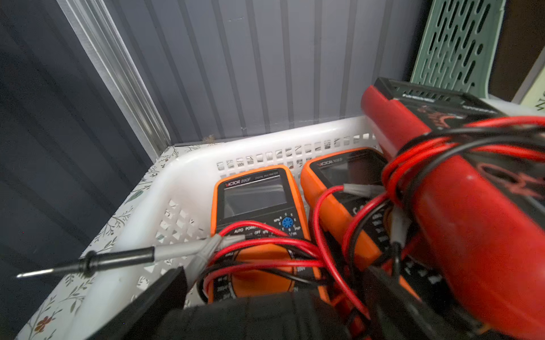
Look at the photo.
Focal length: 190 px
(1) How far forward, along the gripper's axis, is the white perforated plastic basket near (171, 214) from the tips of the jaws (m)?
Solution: Roughly 0.065 m.
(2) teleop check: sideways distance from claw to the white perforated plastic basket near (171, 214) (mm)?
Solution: 84 mm left.
